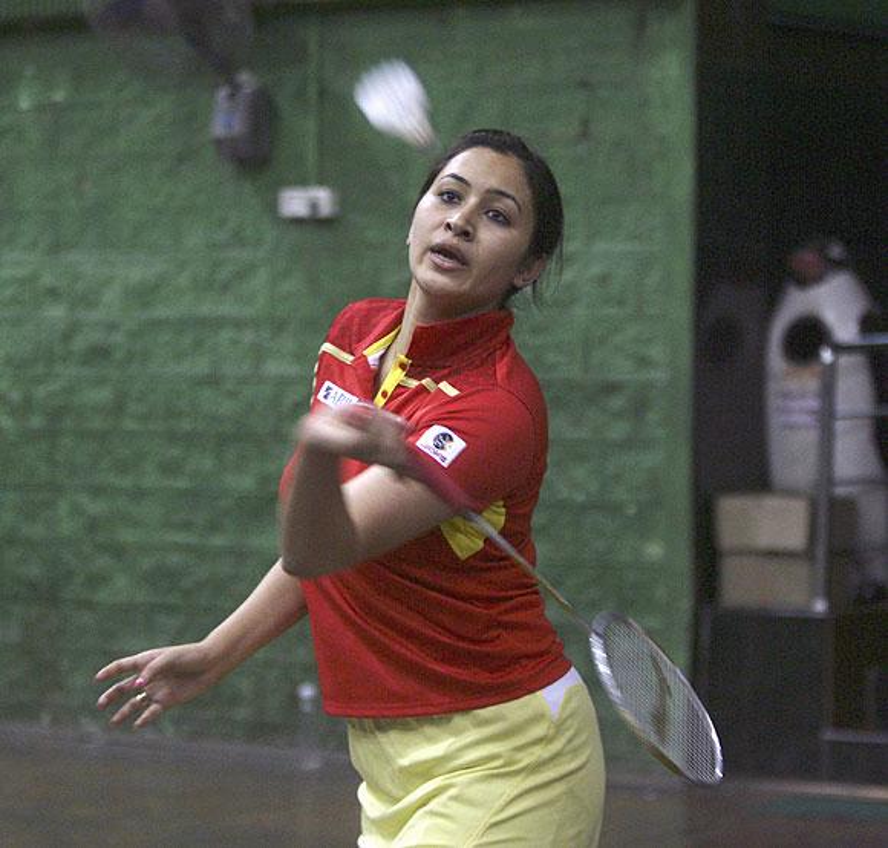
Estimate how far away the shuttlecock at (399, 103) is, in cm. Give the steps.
Endpoints: (398, 59), (399, 140)
True size ~ 15.9 cm
Size in pixels = sqrt((399 - 398)**2 + (140 - 59)**2) = 81 px
Focal length ~ 3650 px
Depth = focal length * true size / size in pixels = 3650 * 15.9 / 81 = 716.5 cm
